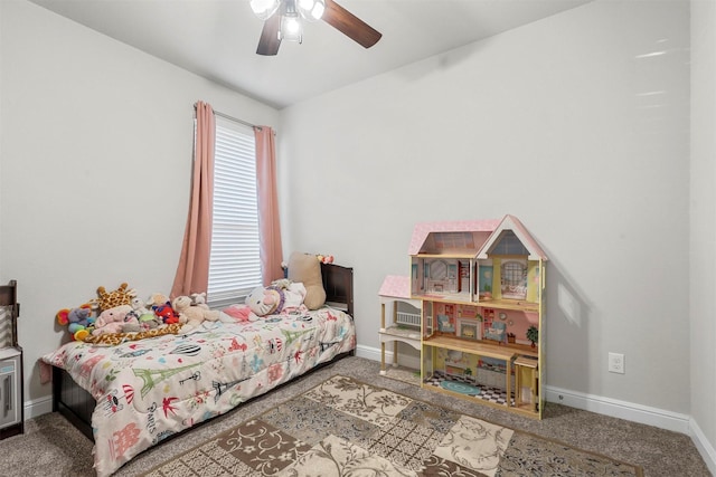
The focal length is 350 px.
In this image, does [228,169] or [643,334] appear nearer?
[643,334]

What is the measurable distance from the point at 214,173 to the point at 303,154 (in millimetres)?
937

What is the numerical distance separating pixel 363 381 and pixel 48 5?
335cm

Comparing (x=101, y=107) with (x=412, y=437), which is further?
(x=101, y=107)

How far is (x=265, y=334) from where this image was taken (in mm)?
2492

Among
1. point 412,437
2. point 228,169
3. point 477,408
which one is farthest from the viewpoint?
point 228,169

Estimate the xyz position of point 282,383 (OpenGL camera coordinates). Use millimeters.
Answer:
(-562, -1082, -2572)

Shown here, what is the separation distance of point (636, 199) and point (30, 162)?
3.78m

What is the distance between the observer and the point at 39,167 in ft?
7.34

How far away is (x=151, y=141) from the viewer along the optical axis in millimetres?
2816

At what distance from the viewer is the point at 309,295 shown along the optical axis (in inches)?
127

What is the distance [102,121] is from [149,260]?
109 cm

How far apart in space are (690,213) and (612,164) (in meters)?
0.48

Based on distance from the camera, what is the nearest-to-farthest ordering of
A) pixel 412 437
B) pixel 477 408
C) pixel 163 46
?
1. pixel 412 437
2. pixel 477 408
3. pixel 163 46

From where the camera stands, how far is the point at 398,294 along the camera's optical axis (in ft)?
9.27

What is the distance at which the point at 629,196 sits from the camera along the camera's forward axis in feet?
6.93

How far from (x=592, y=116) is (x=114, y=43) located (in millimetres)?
3429

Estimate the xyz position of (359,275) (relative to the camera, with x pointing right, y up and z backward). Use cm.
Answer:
(2, -35, -329)

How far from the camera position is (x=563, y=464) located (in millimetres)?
1679

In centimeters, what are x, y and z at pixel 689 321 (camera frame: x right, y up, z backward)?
(187, -47, -195)

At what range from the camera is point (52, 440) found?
192 cm

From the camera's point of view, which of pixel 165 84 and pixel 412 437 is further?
pixel 165 84

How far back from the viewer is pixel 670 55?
6.56 feet
